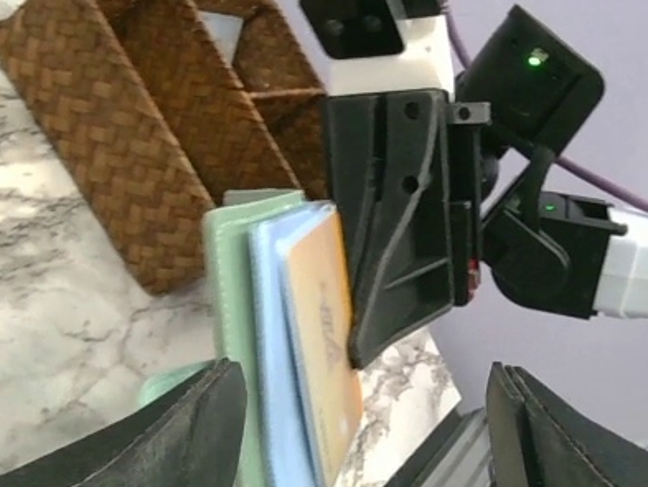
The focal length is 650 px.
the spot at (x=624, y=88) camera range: 67.7 cm
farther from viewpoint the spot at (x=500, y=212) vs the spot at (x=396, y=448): The spot at (x=396, y=448)
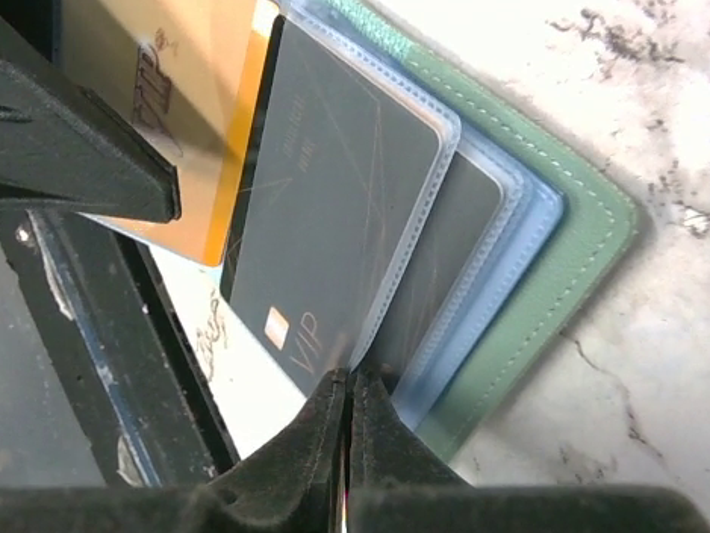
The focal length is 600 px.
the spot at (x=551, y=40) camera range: 11.0 cm
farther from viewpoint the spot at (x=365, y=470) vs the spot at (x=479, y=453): The spot at (x=479, y=453)
